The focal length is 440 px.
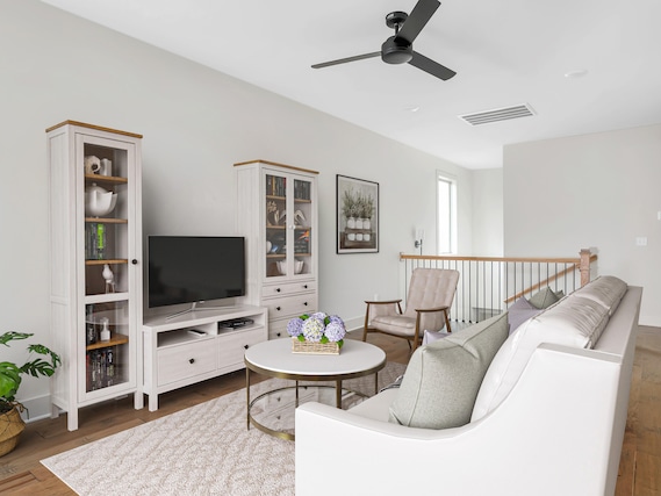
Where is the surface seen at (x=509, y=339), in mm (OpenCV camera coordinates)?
(518, 266, 1264)

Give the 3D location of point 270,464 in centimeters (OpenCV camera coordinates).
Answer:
(-30, 107, 216)

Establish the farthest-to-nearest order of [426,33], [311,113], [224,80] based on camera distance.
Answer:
1. [311,113]
2. [224,80]
3. [426,33]

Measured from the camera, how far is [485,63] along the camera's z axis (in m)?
3.65

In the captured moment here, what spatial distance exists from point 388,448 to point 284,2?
2.66 metres

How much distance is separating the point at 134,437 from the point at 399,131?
188 inches

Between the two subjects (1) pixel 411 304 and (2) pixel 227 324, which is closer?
(2) pixel 227 324

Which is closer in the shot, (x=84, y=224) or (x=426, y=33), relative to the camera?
(x=84, y=224)

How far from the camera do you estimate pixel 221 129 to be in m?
3.89

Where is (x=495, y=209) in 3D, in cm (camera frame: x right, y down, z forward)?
(330, -77, 874)

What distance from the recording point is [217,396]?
315 cm

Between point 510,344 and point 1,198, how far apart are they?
9.53 ft

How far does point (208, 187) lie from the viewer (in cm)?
377

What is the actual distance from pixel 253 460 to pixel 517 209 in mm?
5696

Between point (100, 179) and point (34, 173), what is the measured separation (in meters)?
0.42

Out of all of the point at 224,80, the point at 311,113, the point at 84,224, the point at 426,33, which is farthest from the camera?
the point at 311,113

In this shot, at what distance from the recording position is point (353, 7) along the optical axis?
2.81 metres

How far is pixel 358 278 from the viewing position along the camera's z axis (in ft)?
18.3

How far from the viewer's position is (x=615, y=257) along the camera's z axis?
5.88m

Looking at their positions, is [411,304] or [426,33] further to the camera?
[411,304]

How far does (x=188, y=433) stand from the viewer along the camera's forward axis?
8.26ft

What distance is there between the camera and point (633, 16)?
290 cm

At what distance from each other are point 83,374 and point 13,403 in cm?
35
